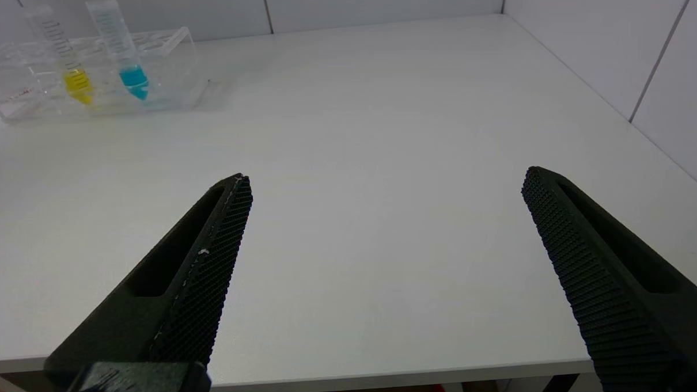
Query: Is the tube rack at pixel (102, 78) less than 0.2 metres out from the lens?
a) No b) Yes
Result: a
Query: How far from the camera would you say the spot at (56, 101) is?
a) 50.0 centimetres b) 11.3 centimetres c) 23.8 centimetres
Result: a
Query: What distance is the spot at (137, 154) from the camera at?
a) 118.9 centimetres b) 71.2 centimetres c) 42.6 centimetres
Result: c
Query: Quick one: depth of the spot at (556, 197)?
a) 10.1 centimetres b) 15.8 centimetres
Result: a
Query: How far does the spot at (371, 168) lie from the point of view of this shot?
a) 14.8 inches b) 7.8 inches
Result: a
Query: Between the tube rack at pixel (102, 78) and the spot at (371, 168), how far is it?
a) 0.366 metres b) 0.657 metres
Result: a
